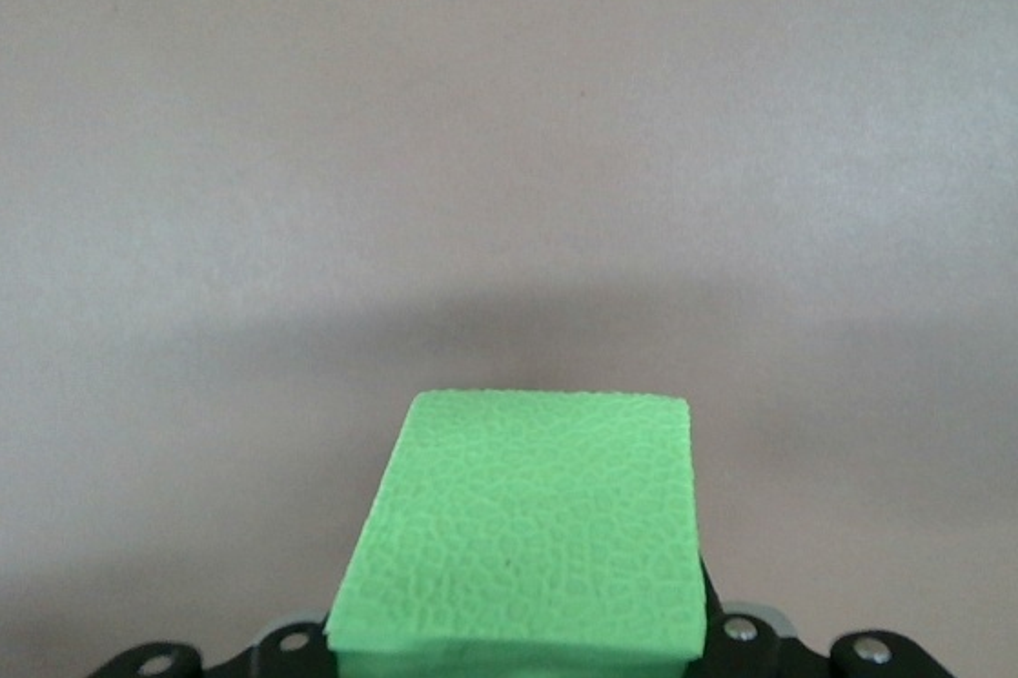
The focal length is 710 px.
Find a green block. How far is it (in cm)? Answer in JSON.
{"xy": [521, 596], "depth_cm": 10.5}
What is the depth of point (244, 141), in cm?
31.3
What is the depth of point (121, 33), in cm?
31.6
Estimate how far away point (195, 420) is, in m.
0.330
